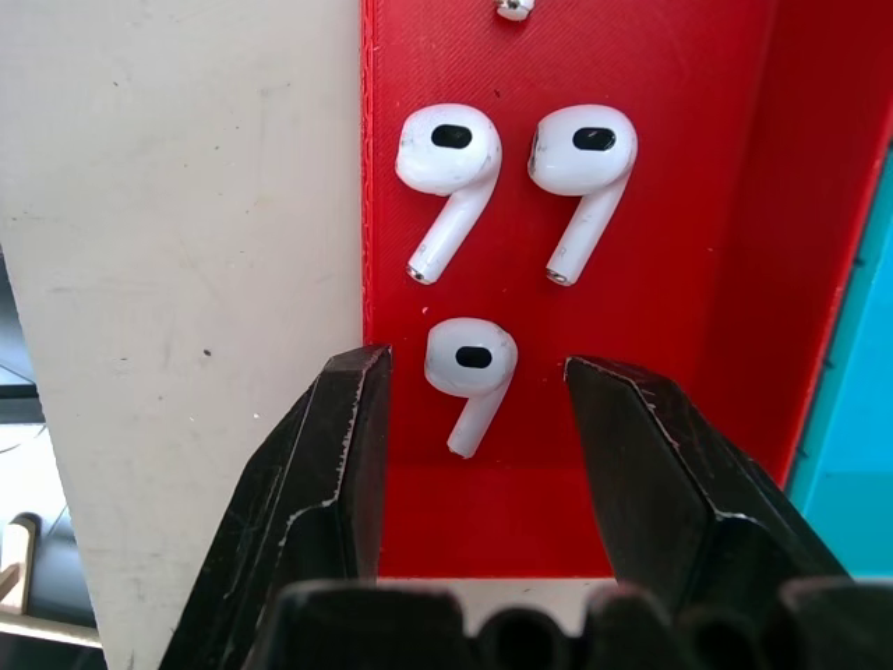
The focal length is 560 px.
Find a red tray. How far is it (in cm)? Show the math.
Location: (758, 105)
Edges: (364, 288), (842, 288)
Size in the image = 842 - 364 = 478 px
Real size ≈ 7.8 cm
Depth = focal length * real size / size in the image = 560 * 7.8 / 478 = 9.1 cm
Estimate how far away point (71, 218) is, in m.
0.10
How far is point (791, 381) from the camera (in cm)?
8.5
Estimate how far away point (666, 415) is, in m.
0.08
